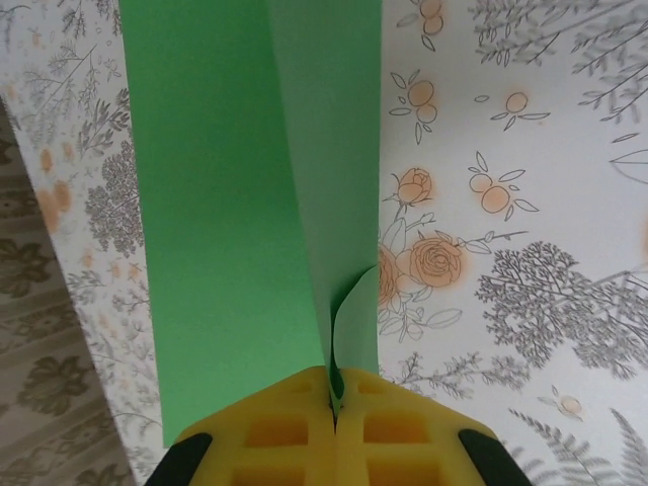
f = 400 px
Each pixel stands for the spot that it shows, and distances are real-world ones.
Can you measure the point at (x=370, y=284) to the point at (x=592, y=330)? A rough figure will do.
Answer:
10 centimeters
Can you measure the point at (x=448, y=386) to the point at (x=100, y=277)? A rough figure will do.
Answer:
33 centimeters
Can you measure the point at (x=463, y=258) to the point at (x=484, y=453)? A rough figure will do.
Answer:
15 centimeters
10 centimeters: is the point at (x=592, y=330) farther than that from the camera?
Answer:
Yes
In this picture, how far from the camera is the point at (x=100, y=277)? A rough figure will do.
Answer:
38 centimeters
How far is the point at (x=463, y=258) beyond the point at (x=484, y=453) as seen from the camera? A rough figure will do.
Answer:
14 centimeters
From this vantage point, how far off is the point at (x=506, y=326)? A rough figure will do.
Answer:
19 centimeters
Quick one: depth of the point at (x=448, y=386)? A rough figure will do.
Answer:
21 centimeters
